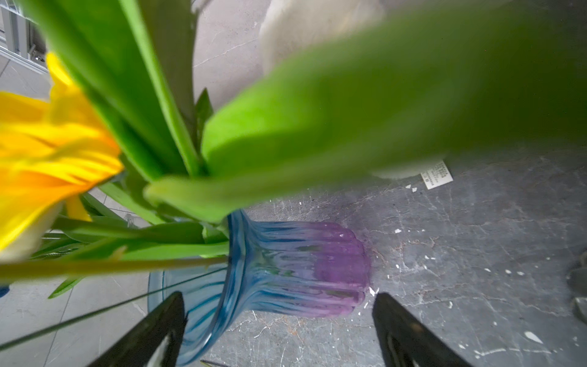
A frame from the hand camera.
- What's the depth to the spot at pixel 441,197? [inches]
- 9.2 in, roughly.
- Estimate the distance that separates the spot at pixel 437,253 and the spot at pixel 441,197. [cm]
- Roughly 5.9 cm.
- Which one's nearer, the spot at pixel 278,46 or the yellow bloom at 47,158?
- It's the yellow bloom at 47,158.
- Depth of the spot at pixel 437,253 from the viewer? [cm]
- 22.3 cm, roughly.
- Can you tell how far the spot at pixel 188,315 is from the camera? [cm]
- Depth: 13.5 cm.
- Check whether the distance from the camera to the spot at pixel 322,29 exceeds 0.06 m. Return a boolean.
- True
